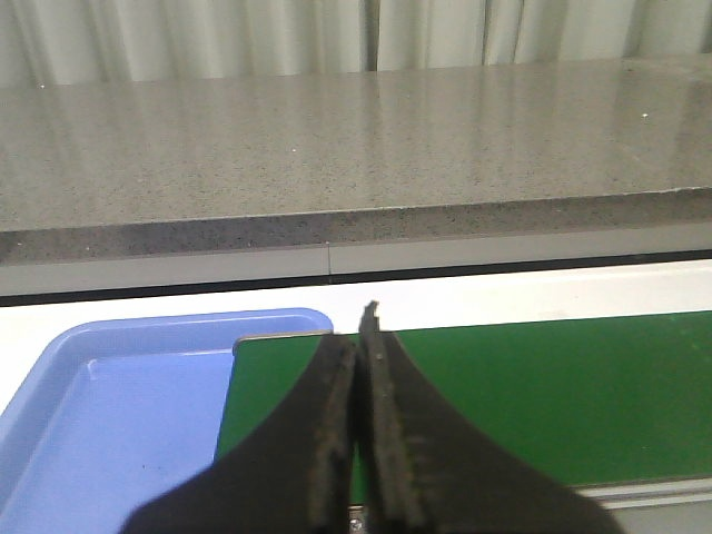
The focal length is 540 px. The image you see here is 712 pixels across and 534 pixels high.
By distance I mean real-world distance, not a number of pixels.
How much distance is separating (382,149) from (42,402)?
483 mm

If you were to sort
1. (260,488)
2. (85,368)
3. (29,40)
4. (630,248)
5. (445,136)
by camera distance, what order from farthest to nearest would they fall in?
1. (29,40)
2. (445,136)
3. (630,248)
4. (85,368)
5. (260,488)

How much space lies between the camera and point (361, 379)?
10.8cm

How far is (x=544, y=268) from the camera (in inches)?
24.97

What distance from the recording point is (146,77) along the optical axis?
1142 millimetres

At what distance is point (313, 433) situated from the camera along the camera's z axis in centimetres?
7.6

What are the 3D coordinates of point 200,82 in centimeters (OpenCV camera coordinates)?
(-31.7, -32.3, 111.3)

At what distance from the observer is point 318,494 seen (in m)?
0.062

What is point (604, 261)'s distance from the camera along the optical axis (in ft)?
2.085

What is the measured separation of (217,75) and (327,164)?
55.9 centimetres

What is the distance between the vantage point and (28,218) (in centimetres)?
58.6

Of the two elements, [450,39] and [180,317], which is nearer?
[180,317]

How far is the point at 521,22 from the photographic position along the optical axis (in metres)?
1.113

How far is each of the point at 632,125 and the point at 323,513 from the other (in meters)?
0.827

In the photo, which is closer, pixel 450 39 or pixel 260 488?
pixel 260 488

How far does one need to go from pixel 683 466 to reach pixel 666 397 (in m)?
0.056

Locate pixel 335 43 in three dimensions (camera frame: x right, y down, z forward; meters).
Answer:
(-0.045, -0.410, 1.131)

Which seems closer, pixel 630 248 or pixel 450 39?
pixel 630 248

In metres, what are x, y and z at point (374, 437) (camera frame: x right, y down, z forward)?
(0.003, 0.030, 0.084)

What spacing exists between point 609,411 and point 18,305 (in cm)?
60.3

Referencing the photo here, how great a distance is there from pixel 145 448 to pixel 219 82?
2.750ft

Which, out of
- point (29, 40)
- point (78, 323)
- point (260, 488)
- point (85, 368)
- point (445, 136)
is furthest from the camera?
point (29, 40)

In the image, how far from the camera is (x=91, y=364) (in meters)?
0.518
